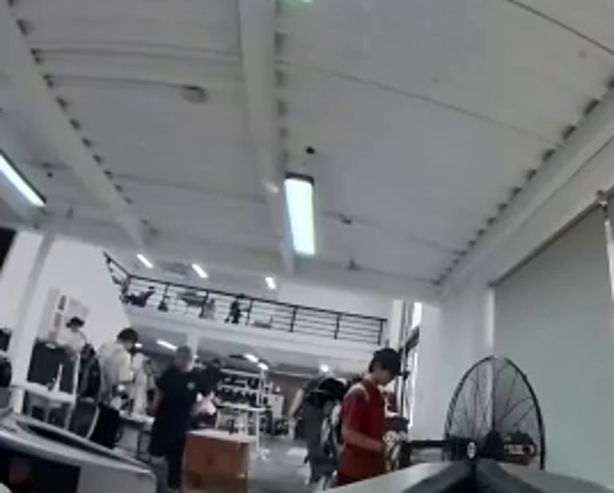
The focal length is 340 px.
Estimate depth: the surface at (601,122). 161.2 cm
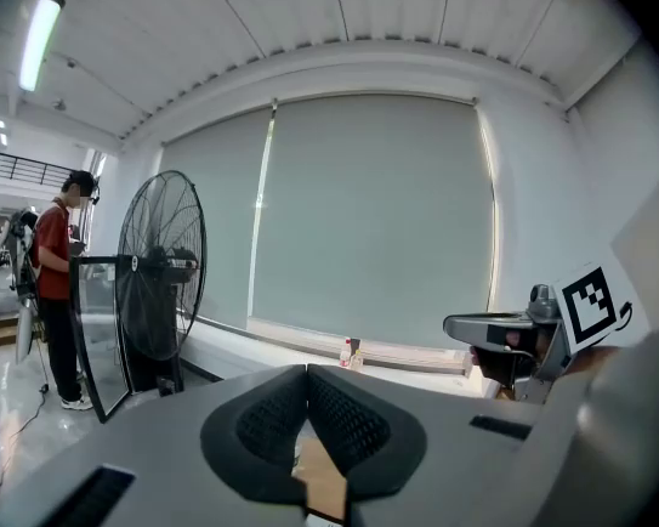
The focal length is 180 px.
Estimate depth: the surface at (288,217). 148.3 cm
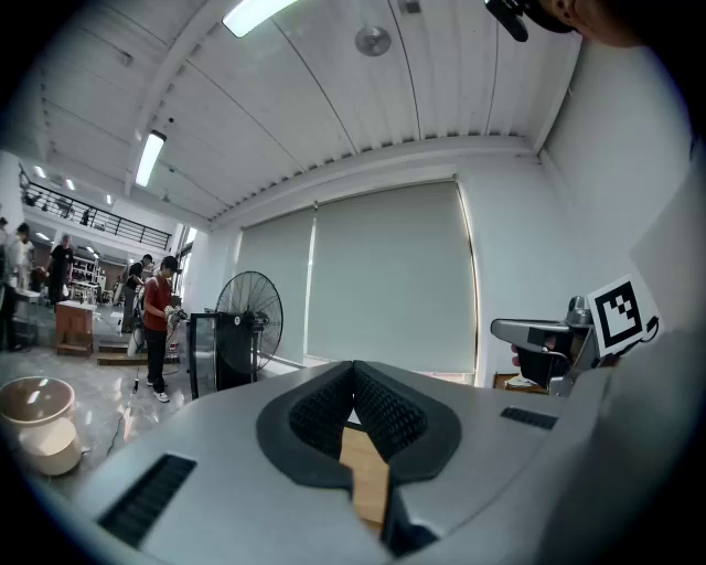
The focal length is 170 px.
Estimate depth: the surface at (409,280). 174.1 cm
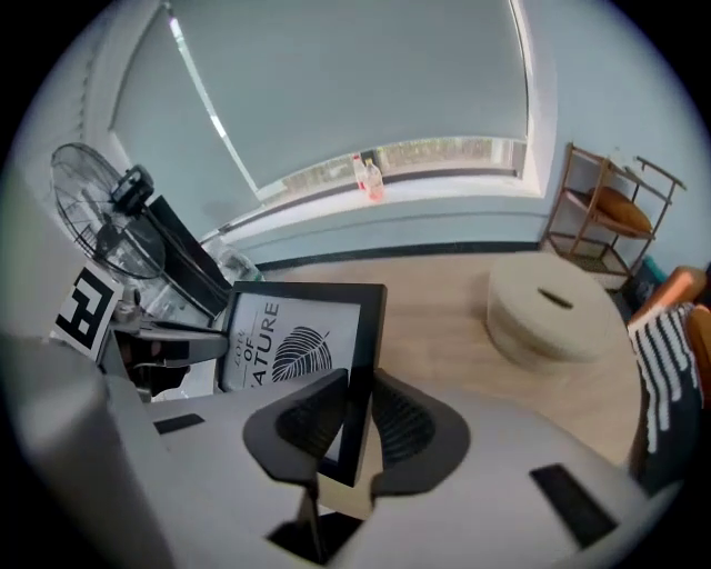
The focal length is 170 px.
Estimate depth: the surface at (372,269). 113.0 cm
